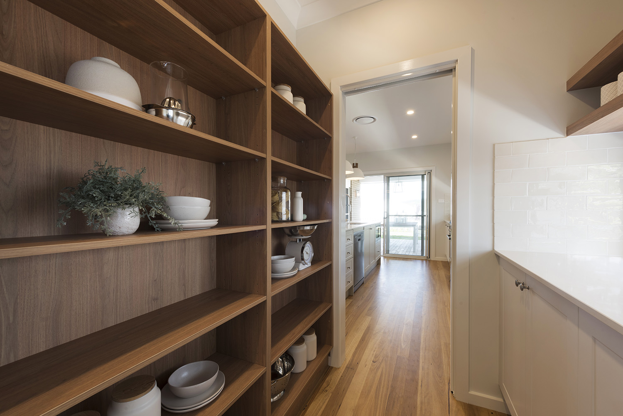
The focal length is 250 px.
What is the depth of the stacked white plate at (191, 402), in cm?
95.9
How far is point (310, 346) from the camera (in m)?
1.78
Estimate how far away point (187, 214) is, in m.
0.88
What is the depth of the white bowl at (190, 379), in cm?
107.6
